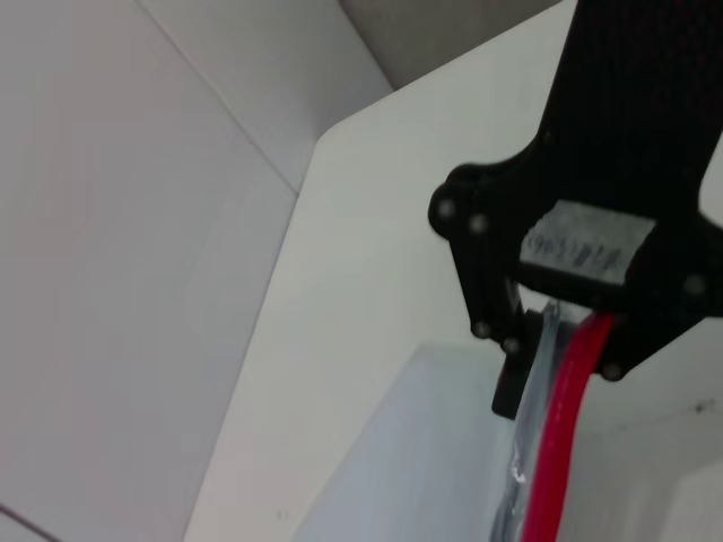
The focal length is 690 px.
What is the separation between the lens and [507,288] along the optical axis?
158mm

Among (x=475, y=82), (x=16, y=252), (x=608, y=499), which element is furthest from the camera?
(x=475, y=82)

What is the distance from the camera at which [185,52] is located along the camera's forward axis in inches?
21.00

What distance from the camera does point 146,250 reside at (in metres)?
0.461

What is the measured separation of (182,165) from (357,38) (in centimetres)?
35.8

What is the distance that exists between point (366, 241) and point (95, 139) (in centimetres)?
19.4

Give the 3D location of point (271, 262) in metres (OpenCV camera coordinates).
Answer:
(-0.068, -0.009, 0.568)

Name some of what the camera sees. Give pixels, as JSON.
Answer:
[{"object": "zipper", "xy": [562, 451]}]

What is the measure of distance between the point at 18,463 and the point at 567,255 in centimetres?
32.4

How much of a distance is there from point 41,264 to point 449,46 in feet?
1.719

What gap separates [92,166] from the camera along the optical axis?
1.437 feet

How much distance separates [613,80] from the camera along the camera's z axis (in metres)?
0.131

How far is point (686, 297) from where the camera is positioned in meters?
0.145

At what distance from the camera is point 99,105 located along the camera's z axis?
45.3cm

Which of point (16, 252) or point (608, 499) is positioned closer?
point (608, 499)

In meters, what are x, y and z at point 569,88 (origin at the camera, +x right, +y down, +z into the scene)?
(0.042, -0.036, 0.134)

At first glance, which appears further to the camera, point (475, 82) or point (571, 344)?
point (475, 82)

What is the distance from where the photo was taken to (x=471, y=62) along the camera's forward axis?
0.565 meters
